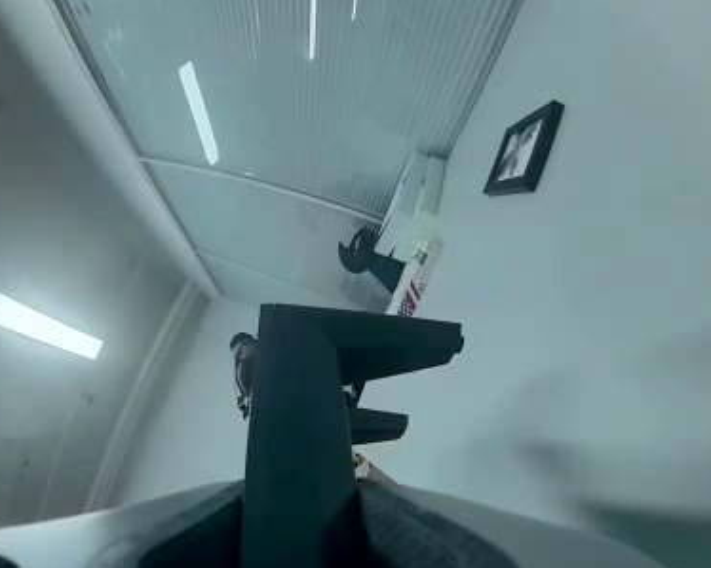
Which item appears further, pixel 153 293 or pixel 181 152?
pixel 153 293

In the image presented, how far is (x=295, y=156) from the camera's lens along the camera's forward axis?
1262mm

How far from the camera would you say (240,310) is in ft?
11.427

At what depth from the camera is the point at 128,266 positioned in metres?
2.310

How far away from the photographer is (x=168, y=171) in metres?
1.552

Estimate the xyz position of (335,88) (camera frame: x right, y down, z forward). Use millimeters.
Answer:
(-48, -679, 939)

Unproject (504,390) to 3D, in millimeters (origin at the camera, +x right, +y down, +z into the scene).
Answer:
(132, 86, 230)

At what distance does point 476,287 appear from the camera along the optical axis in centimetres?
39.0

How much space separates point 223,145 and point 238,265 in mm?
1385

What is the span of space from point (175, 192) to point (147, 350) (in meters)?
2.039

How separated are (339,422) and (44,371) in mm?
3033

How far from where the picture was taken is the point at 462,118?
903mm

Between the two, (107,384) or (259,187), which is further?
(107,384)

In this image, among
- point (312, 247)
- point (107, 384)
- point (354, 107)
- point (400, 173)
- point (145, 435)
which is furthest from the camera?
point (145, 435)

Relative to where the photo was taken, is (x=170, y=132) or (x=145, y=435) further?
(x=145, y=435)

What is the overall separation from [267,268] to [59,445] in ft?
9.017

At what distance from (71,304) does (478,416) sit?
9.582ft

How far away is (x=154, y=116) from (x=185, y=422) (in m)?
3.060

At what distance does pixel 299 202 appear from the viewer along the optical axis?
5.008ft

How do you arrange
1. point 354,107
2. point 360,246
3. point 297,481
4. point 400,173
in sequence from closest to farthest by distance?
point 297,481
point 354,107
point 400,173
point 360,246

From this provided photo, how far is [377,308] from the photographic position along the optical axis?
7.716 ft

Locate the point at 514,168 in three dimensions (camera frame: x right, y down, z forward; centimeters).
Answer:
(21.2, -15.8, 37.1)

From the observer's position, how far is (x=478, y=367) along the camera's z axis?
292mm
